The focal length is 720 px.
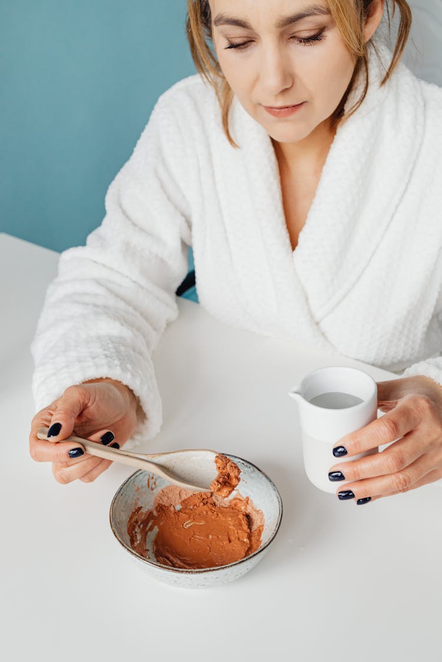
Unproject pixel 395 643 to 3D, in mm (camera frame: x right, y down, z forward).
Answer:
(180, 322, 740)

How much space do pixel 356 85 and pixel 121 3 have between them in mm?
1190

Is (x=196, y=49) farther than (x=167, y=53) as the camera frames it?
No

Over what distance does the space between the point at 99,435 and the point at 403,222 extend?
63 centimetres

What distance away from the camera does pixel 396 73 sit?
121cm

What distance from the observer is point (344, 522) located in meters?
0.89

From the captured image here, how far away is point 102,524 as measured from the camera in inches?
35.7

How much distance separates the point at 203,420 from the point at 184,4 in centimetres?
136

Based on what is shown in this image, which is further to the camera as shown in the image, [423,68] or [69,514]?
[423,68]

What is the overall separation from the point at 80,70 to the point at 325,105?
1453 mm

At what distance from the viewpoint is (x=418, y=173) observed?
1205 millimetres

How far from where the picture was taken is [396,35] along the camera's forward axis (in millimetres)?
1227

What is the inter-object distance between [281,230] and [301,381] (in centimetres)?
54

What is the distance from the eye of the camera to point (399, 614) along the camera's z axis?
769 millimetres

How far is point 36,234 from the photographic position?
279 cm

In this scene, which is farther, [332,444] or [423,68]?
[423,68]

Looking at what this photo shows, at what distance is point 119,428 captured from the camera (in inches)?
41.3

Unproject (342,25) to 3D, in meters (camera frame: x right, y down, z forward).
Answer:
(0.17, -0.43, 1.00)

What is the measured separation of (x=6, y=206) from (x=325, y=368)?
228cm

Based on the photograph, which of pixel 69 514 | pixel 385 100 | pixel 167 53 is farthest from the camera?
pixel 167 53

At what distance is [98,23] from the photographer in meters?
2.20

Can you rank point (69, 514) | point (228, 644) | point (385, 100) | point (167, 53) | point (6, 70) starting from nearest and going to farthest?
point (228, 644), point (69, 514), point (385, 100), point (167, 53), point (6, 70)

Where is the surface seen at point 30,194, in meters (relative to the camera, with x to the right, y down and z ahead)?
(-0.72, -0.52, 2.71)
